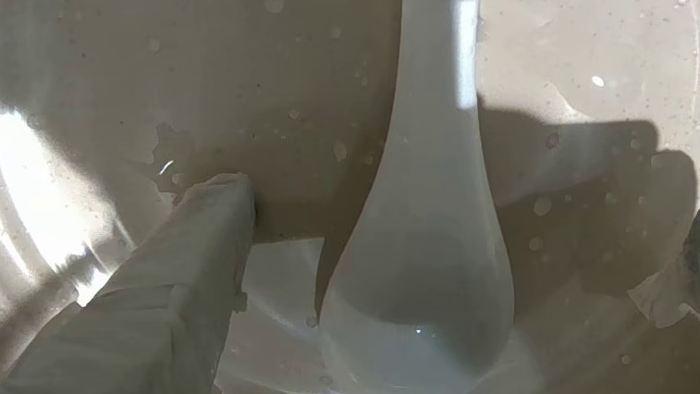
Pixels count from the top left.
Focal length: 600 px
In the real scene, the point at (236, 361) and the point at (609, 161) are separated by 0.101 m, point to point.
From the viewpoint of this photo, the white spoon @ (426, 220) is 0.135 m away.
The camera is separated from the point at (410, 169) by 0.134 m.
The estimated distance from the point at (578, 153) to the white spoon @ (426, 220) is 0.039 m.
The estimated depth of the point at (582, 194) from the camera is 0.138 m.
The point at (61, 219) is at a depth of 0.135 m.
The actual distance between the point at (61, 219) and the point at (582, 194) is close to 0.117 m.
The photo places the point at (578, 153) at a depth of 0.135 m.
